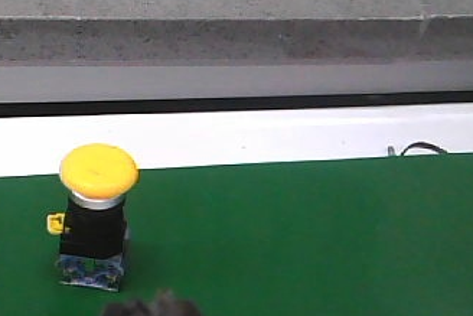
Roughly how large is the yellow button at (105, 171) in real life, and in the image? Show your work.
Real size ≈ 3.8 cm
Edge pixels: (59, 171), (137, 171)
Apparent size = 137 - 59 = 78 px
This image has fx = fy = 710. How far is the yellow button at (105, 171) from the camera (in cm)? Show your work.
Distance = focal length · real size / apparent size = 710 · 3.8 / 78 = 34.6 cm
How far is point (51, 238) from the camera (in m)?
0.402
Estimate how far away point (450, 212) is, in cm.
44.9
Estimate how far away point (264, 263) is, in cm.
40.4
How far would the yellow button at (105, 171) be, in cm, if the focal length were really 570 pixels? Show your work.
Distance = focal length · real size / apparent size = 570 · 3.8 / 78 = 27.8 cm
